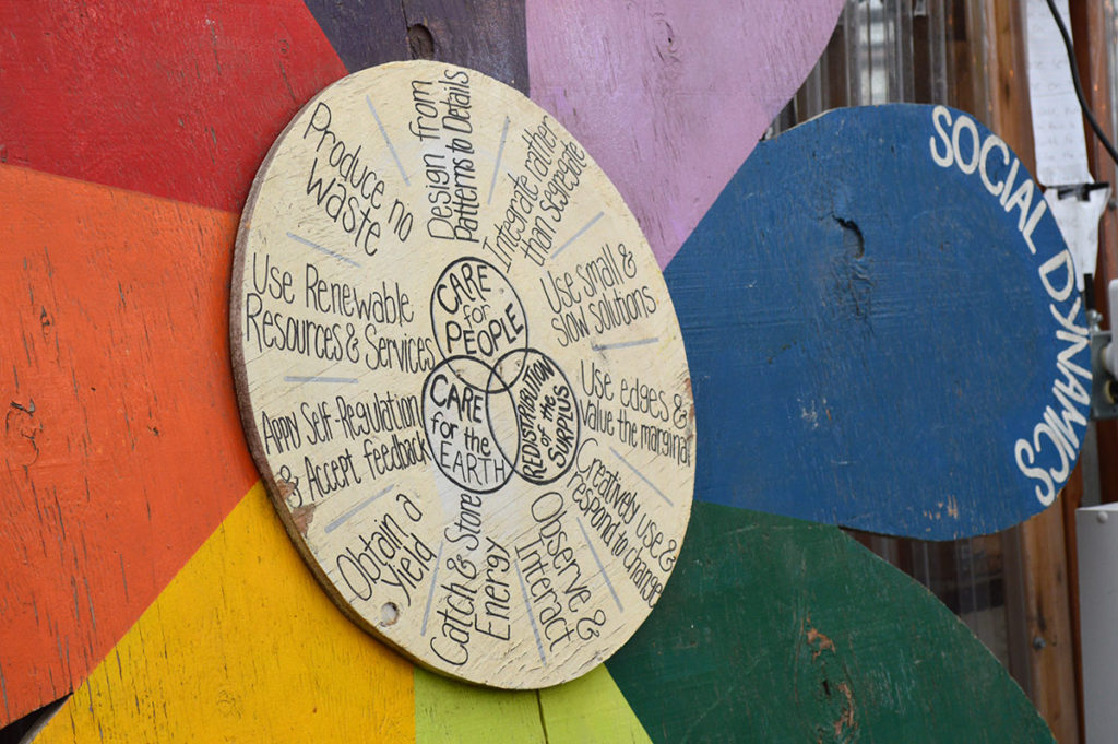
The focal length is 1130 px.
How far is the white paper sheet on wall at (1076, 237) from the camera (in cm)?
223.0
